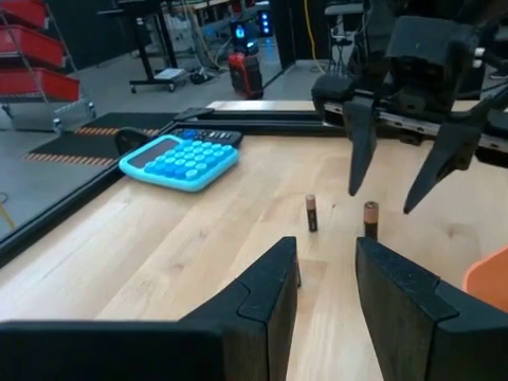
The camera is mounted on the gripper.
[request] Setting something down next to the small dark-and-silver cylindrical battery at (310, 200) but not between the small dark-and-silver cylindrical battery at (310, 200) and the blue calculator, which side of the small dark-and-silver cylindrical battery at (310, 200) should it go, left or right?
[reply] Right.
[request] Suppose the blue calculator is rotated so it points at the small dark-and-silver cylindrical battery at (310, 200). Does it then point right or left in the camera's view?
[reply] Right.
